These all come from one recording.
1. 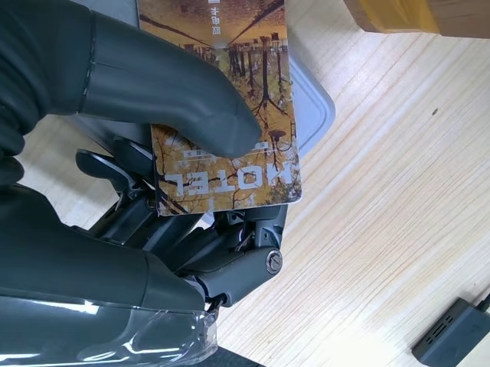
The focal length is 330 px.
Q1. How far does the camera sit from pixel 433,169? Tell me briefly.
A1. About 21.8 cm.

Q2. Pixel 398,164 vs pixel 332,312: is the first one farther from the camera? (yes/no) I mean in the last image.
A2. no

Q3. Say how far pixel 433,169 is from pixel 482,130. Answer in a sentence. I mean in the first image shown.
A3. That's roughly 4.0 cm.

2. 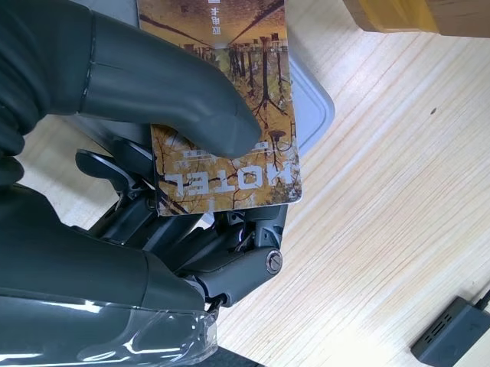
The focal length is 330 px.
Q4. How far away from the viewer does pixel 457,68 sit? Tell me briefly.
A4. Approximately 19.7 cm.

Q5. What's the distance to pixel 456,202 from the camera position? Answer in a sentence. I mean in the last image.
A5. The depth is 23.2 cm.

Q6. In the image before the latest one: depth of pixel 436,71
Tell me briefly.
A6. Estimated at 19.5 cm.

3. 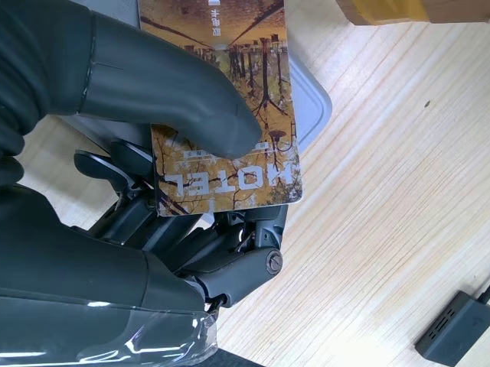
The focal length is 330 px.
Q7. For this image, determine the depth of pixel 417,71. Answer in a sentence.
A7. It's roughly 19.4 cm from the lens.

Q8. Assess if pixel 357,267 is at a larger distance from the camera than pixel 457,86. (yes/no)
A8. yes

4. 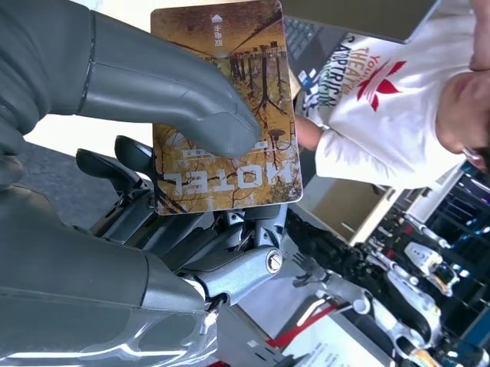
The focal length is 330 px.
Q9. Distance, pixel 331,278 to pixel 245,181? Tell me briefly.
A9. Around 177.0 cm.

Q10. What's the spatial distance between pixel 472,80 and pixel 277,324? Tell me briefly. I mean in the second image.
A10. Looks like 20.9 cm.

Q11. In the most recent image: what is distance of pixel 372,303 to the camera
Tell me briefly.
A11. Looks like 158.0 cm.

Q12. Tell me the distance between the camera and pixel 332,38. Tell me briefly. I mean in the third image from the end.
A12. Depth: 17.9 cm.

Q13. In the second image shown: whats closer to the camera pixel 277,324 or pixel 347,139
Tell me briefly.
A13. Should be pixel 347,139.

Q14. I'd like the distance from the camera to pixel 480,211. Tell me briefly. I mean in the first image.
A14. Roughly 23.8 cm from the viewpoint.

